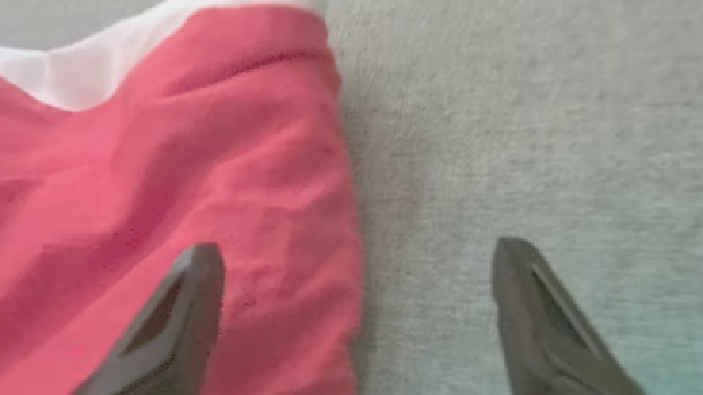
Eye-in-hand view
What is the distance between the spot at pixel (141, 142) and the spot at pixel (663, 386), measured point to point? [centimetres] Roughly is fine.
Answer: The distance is about 11 centimetres.
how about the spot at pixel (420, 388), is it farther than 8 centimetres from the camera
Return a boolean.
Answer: true
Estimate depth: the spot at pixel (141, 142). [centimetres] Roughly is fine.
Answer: Looks like 13 centimetres.
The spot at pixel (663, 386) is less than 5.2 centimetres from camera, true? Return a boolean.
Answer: false
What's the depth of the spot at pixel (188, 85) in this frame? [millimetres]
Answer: I'd say 134 millimetres.
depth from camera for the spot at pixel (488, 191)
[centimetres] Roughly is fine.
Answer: Somewhere near 14 centimetres.
